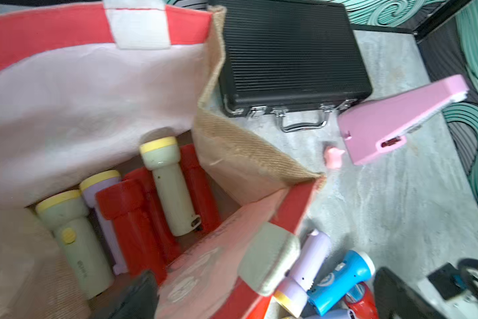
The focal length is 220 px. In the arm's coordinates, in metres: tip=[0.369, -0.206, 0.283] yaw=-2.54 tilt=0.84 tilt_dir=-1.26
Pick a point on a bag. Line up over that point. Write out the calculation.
Bag: pixel (52, 30)
Going straight down, the gripper lands at: (217, 246)
Gap right in the image ≈ -0.127 m
Gap up in the image ≈ 0.130 m
Image right, in the arm's axes = (cos(yaw), sin(yaw)) = (cos(-2.54), sin(-2.54)) = (-0.824, -0.566)
Image up, in the arm's axes = (-sin(yaw), cos(yaw)) = (0.566, -0.824)
Move = gap right · image right + gap up · image up = -0.127 · (-0.824, -0.566) + 0.130 · (0.566, -0.824) = (0.178, -0.035) m
New position = tip + move = (0.369, -0.206) + (0.178, -0.035) = (0.547, -0.241) m
Length of the move = √(0.178² + (-0.035)²) = 0.181 m
Lined up already (within 0.02 m)? 0.181 ≥ 0.02, so no
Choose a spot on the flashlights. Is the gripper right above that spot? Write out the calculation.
Flashlights: pixel (170, 186)
Going straight down, the gripper lands at: (217, 246)
Gap right in the image ≈ -0.060 m
Gap up in the image ≈ 0.066 m
Image right, in the arm's axes = (cos(yaw), sin(yaw)) = (cos(-2.54), sin(-2.54)) = (-0.824, -0.566)
Image up, in the arm's axes = (-sin(yaw), cos(yaw)) = (0.566, -0.824)
Move = gap right · image right + gap up · image up = -0.060 · (-0.824, -0.566) + 0.066 · (0.566, -0.824) = (0.087, -0.020) m
New position = tip + move = (0.369, -0.206) + (0.087, -0.020) = (0.456, -0.226) m
Length of the move = √(0.087² + (-0.020)²) = 0.089 m
Lined up (within 0.02 m)? 0.089 ≥ 0.02, so no
